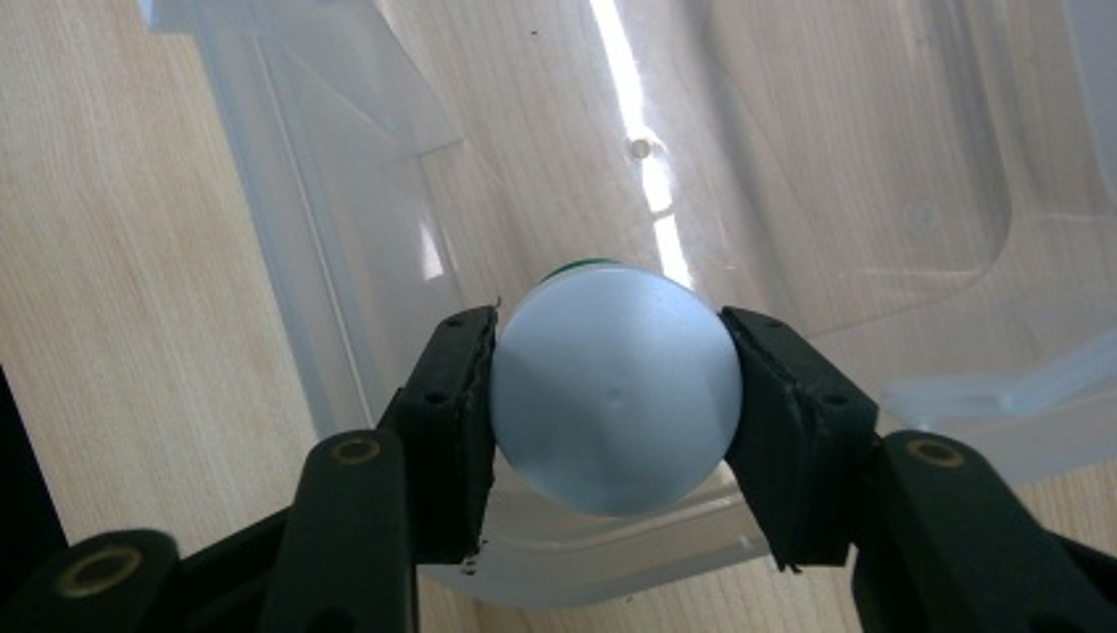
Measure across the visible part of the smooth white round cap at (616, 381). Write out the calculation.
Actual size ≈ 3.8 cm
Opposite edges: (616, 265), (616, 512)
Size in pixels = 512 − 265 = 247 px
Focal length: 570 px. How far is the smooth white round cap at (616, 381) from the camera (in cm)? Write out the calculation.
Distance = focal length × actual size ÷ size in pixels = 570 × 3.8 ÷ 247 = 8.8 cm
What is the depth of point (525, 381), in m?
0.087
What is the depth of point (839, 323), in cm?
18.3
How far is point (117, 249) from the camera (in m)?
0.184
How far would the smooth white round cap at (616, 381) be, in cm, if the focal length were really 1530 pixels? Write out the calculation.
Distance = focal length × actual size ÷ size in pixels = 1530 × 3.8 ÷ 247 = 23.5 cm
